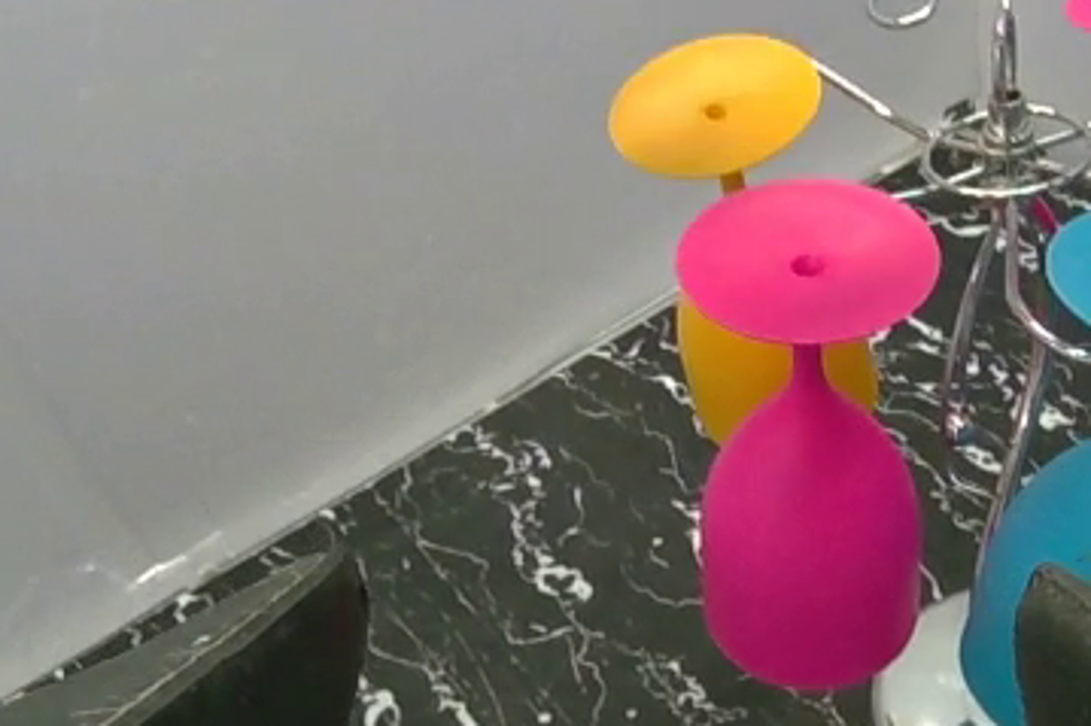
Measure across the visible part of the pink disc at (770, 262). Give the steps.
Real span: about 7.3 cm
Endpoints: (679, 262), (937, 262)
Span in the image = 937 - 679 = 258 px
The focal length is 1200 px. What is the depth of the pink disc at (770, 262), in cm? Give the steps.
Depth = focal length * real span / span in the image = 1200 * 7.3 / 258 = 34.0 cm
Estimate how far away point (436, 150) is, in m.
0.786
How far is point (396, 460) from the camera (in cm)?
83.6
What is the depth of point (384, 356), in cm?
82.7
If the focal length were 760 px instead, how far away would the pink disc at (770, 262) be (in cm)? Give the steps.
Depth = focal length * real span / span in the image = 760 * 7.3 / 258 = 21.5 cm
